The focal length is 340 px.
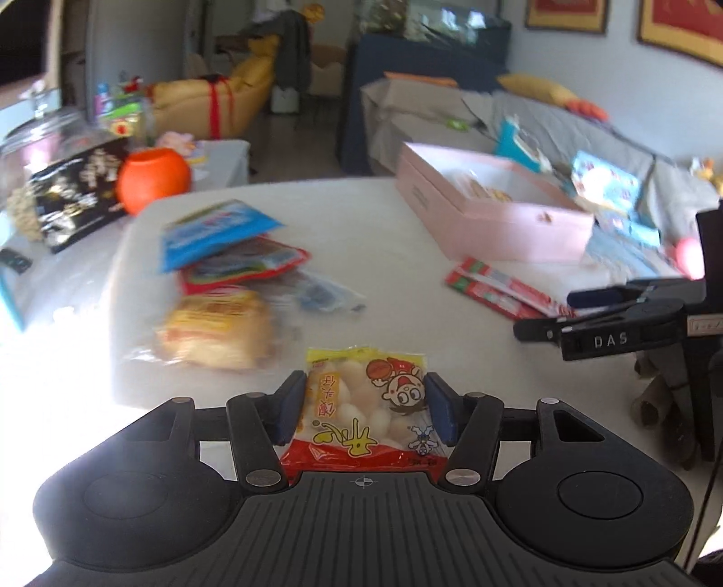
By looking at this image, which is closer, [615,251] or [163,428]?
[163,428]

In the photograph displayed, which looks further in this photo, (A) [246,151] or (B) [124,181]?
(A) [246,151]

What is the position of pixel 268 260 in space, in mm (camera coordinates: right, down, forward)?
(-68, -27, 237)

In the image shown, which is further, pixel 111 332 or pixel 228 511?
pixel 111 332

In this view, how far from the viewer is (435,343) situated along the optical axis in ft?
0.76

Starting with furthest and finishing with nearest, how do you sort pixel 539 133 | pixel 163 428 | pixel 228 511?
1. pixel 539 133
2. pixel 163 428
3. pixel 228 511

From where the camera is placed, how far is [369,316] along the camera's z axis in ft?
0.81

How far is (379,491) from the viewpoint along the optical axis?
2.23 inches

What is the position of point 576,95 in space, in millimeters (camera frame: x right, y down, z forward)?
(1012, -957, 1144)

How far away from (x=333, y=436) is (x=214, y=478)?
0.239 feet

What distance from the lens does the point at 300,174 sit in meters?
1.92

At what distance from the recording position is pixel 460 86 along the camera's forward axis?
1.65 m

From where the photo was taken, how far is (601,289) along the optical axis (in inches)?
10.09

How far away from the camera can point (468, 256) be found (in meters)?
0.32

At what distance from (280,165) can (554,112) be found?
1635 millimetres

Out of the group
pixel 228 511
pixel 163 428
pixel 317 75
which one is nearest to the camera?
pixel 228 511

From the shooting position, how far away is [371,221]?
1.219 ft

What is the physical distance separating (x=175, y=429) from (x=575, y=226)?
0.41 metres

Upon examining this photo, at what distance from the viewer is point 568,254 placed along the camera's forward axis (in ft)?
1.17

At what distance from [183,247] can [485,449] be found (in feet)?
0.75

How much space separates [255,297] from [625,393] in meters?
0.29

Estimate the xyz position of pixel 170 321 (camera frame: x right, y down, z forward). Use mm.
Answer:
(-114, 14, 177)

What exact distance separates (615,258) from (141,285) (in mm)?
814
